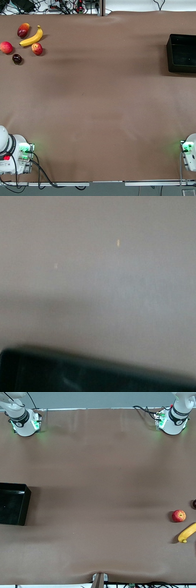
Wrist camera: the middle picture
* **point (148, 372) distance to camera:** 49.2 cm
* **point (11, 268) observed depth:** 49.1 cm
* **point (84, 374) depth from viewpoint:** 48.9 cm
